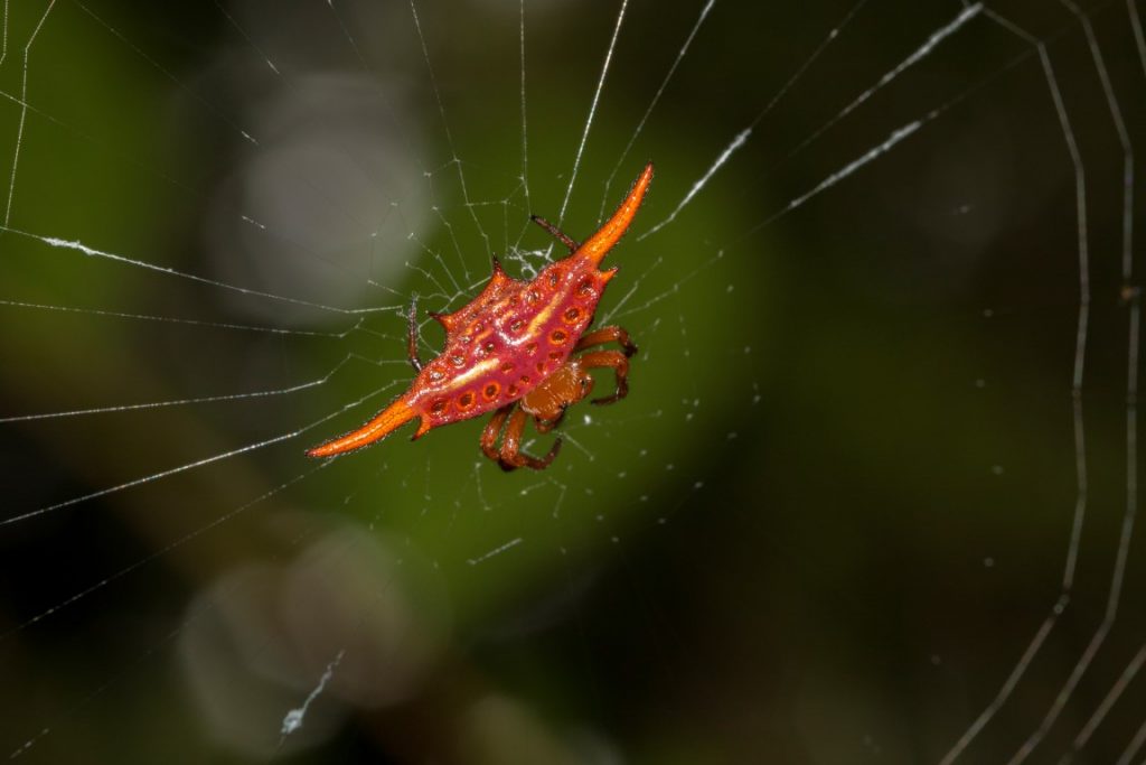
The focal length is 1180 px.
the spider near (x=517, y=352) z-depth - 0.05 metres
